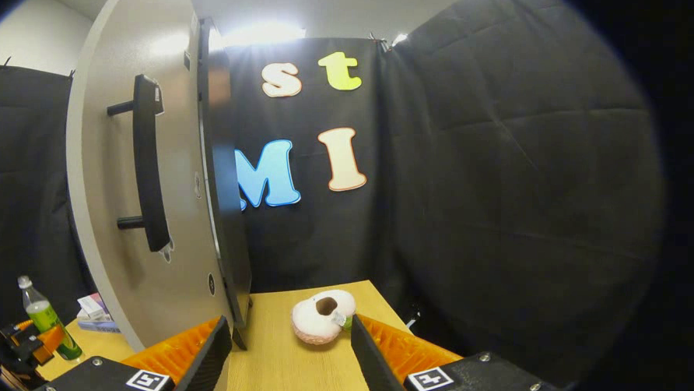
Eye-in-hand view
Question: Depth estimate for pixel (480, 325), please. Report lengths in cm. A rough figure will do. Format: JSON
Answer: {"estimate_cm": 68}

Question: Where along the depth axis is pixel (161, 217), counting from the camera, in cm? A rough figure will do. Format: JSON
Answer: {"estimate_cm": 15}

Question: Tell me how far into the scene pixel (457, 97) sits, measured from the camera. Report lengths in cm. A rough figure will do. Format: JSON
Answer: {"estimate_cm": 79}

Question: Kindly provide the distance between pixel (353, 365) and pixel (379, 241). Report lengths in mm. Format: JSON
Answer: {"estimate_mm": 666}

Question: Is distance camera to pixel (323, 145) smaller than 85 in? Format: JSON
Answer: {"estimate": true}

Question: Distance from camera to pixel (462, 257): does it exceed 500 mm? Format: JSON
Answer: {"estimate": true}

